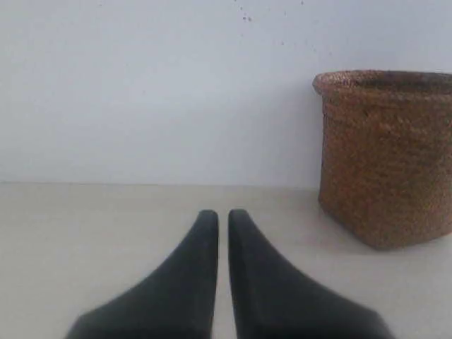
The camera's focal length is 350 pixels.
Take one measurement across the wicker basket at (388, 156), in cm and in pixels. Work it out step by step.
Real span ≈ 30.7 cm
Edges: (382, 70), (382, 248)
Apparent span = 248 − 70 = 178 px
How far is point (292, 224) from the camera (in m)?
0.587
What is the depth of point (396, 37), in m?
0.598
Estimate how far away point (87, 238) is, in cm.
53.1
